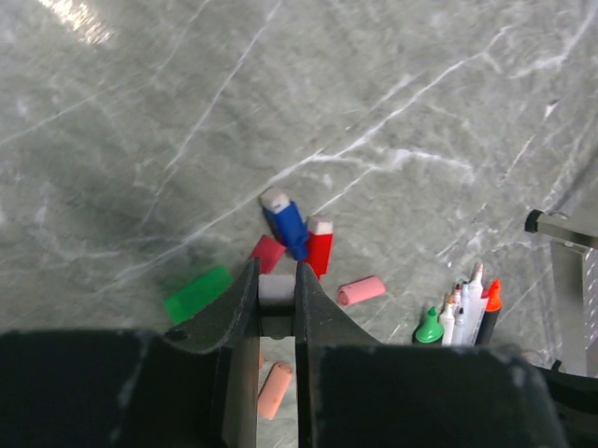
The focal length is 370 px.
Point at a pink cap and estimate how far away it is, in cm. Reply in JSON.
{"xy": [360, 290], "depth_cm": 22.7}
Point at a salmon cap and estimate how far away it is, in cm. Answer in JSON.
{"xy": [275, 389], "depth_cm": 21.1}
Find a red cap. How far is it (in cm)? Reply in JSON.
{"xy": [319, 247], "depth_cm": 19.0}
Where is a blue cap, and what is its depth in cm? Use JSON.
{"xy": [288, 227], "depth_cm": 17.4}
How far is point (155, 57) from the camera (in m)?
0.130
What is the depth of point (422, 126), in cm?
22.4
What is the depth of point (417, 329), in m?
0.299
